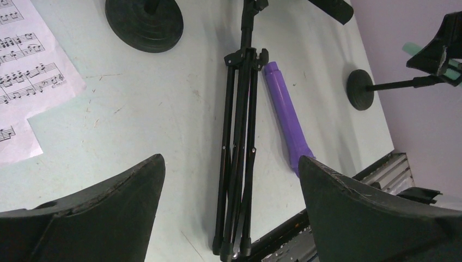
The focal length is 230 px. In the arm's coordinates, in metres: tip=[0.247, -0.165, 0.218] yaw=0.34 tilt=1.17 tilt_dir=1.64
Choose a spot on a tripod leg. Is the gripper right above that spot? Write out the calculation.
Tripod leg: at (225, 164)
Spot straight below the gripper: (151, 172)
Error right in the image: about 0.105 m
Error up in the image: about 0.015 m
Image right, in the arm's axes = (cos(yaw), sin(yaw)) = (cos(0.34), sin(0.34)) = (0.943, 0.333)
Image up, in the arm's axes = (-sin(yaw), cos(yaw)) = (-0.333, 0.943)
Move = error right * image right + error up * image up = 0.105 * (0.943, 0.333) + 0.015 * (-0.333, 0.943) = (0.094, 0.049) m
Goal = tip + move = (0.247, -0.165) + (0.094, 0.049) = (0.341, -0.116) m
Length of the move = sqrt(0.094^2 + 0.049^2) = 0.106 m
Lined up (within 0.02 m)? 0.106 >= 0.02, so no
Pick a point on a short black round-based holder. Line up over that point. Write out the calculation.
Short black round-based holder: at (145, 21)
Spot straight below the gripper: (151, 172)
Error right in the image: about -0.029 m
Error up in the image: about 0.212 m
Image right, in the arm's axes = (cos(yaw), sin(yaw)) = (cos(0.34), sin(0.34)) = (0.943, 0.333)
Image up, in the arm's axes = (-sin(yaw), cos(yaw)) = (-0.333, 0.943)
Move = error right * image right + error up * image up = -0.029 * (0.943, 0.333) + 0.212 * (-0.333, 0.943) = (-0.098, 0.190) m
Goal = tip + move = (0.247, -0.165) + (-0.098, 0.190) = (0.149, 0.025) m
Length of the move = sqrt((-0.098)^2 + 0.190^2) = 0.214 m
Already lined up (within 0.02 m)? 0.214 >= 0.02, so no
